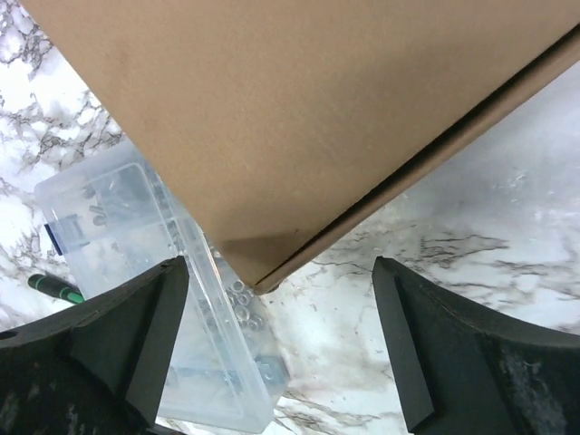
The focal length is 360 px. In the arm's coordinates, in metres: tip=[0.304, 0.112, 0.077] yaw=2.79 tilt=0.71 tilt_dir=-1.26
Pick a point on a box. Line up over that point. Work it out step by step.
Box: pixel (321, 104)
Spot straight below the gripper: (282, 263)
Gap right in the image ≈ 0.018 m
Gap up in the image ≈ 0.064 m
Image right, in the arm's axes = (cos(yaw), sin(yaw)) = (cos(2.79), sin(2.79)) = (-0.939, 0.344)
Image up, in the arm's axes = (-sin(yaw), cos(yaw)) = (-0.344, -0.939)
Move = gap right · image right + gap up · image up = 0.018 · (-0.939, 0.344) + 0.064 · (-0.344, -0.939) = (-0.039, -0.054) m
New position = tip + move = (0.304, 0.112) + (-0.039, -0.054) = (0.265, 0.058) m
Length of the move = √((-0.039)² + (-0.054)²) = 0.067 m
Already lined up (within 0.02 m)? 0.067 ≥ 0.02, so no
